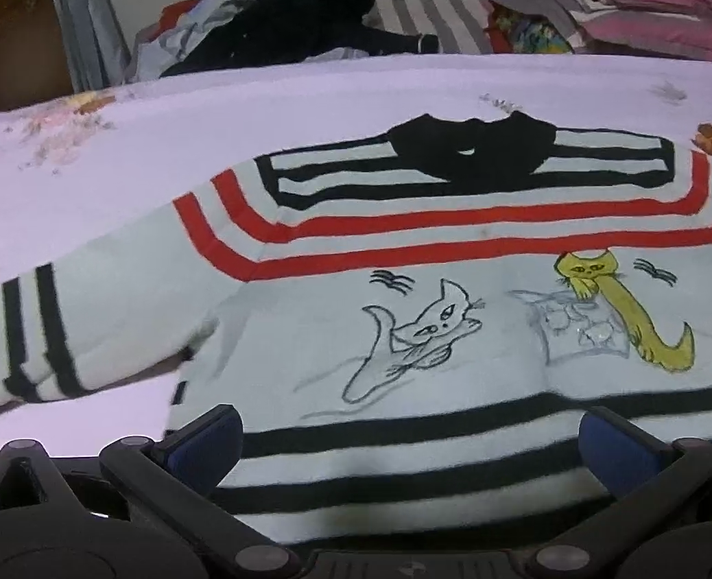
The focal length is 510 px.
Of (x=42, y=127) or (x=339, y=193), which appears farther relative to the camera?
(x=42, y=127)

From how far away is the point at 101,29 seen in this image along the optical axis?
162.6 cm

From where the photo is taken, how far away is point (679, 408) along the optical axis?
0.832ft

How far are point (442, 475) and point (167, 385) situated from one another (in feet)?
0.590

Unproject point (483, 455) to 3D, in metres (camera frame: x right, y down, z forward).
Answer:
(0.065, 0.087, 0.251)

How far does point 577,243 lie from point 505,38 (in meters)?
1.203

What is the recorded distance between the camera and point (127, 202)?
1.474ft

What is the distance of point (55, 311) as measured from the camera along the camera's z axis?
0.357m

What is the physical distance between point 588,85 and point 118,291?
1.762 ft

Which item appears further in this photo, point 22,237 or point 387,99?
point 387,99

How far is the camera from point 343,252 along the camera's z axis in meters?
0.369

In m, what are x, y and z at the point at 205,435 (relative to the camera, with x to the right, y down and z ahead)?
(-0.037, 0.035, 0.118)

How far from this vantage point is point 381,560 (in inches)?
2.40

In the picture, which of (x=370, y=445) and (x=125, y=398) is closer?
(x=370, y=445)

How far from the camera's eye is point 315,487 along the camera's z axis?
254 millimetres

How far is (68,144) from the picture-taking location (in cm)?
53.9

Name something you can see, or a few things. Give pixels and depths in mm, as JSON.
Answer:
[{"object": "small white sweater", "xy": [482, 306], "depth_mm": 321}, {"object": "pink floral bedspread", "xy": [70, 156], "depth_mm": 521}]

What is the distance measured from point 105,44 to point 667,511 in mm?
2156
